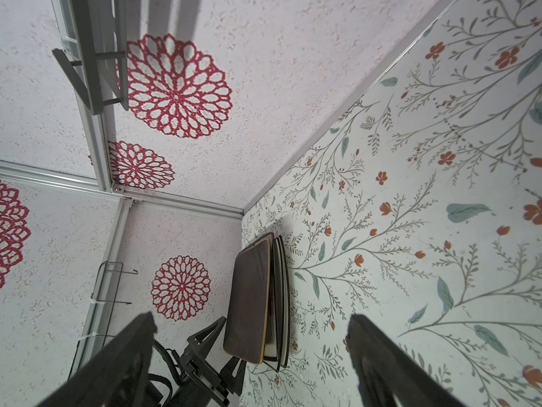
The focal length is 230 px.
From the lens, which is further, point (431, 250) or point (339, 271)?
point (339, 271)

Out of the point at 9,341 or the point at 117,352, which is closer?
the point at 117,352

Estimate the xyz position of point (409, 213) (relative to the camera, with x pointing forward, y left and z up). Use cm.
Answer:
(27.7, -15.7, -1.0)

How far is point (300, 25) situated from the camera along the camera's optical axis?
1.080 ft

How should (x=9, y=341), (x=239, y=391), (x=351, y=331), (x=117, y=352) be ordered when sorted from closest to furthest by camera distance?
1. (x=117, y=352)
2. (x=351, y=331)
3. (x=239, y=391)
4. (x=9, y=341)

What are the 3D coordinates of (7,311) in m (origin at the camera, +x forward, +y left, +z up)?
(0.462, 0.584, -0.224)

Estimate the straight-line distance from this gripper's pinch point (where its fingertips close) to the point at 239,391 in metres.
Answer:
0.418

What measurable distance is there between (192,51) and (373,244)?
0.377 m

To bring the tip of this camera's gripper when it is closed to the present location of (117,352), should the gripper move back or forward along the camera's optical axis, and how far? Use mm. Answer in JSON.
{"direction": "back", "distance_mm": 27}

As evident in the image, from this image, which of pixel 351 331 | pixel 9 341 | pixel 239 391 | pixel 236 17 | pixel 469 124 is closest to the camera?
pixel 351 331

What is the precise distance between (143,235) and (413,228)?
0.672 meters

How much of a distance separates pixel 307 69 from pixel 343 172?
17.4cm

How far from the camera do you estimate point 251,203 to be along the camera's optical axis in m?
0.738

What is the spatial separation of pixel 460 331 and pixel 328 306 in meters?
0.167

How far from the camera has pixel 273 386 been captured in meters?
0.452

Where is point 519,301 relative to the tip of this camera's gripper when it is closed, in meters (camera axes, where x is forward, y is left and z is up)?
(0.098, -0.198, -0.022)

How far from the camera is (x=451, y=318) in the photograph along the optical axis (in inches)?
8.94

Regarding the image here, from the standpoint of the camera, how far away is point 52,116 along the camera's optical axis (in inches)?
16.66

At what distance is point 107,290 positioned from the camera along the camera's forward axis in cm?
54.2

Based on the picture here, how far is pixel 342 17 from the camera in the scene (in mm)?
325

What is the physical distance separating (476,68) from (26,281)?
872 millimetres

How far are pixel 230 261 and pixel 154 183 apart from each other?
1.098 ft

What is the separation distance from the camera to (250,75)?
0.388 meters

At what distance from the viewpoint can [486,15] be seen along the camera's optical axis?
0.793ft

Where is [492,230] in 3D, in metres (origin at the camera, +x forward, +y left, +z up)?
(0.213, -0.188, -0.021)

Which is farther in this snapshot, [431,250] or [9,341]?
[9,341]

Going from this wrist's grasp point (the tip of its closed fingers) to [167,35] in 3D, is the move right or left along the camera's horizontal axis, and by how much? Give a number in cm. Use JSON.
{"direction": "left", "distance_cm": 14.6}
